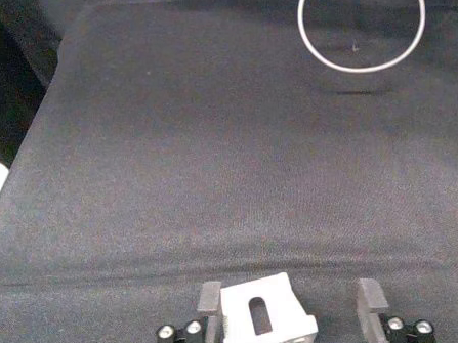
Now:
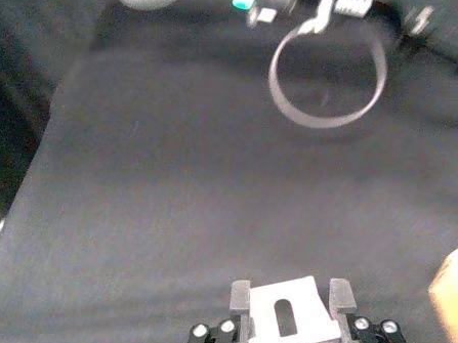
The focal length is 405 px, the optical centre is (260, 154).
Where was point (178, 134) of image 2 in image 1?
[194, 83]
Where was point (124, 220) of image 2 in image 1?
[135, 172]
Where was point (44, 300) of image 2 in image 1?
[49, 253]
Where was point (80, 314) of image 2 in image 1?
[87, 269]
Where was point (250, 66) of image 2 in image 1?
[273, 11]
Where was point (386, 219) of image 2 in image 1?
[421, 178]
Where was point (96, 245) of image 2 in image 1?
[105, 197]
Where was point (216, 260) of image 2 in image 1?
[233, 216]
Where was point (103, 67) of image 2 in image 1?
[114, 12]
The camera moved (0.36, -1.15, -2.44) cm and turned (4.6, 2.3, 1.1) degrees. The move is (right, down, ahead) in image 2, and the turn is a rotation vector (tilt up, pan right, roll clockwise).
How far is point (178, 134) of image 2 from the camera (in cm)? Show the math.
In image 1: (194, 83)
Lens distortion: small
Corrected for the turn = (194, 83) rotated by (-4.6, -2.3, -1.1) degrees = (177, 117)
Parallax in y = 117 − 134 = -17 px
Pixels from centre = 117 − 154 = -37 px
Depth = (focal length × move down − pixels from centre × move ahead) ÷ parallax = (405 × (-1.15) − (-37) × (-2.44)) ÷ (-17) = (-465.75 − 90.28) ÷ (-17) = -556.03 ÷ (-17) = 32.7 cm
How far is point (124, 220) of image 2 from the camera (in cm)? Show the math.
In image 1: (135, 172)
Lens distortion: small
Corrected for the turn = (135, 172) rotated by (-4.6, -2.3, -1.1) degrees = (117, 208)
Parallax in y = 208 − 220 = -12 px
Pixels from centre = 208 − 154 = 54 px
Depth = (focal length × move down − pixels from centre × move ahead) ÷ parallax = (405 × (-1.15) − 54 × (-2.44)) ÷ (-12) = (-465.75 − (-131.76)) ÷ (-12) = -333.99 ÷ (-12) = 27.8 cm
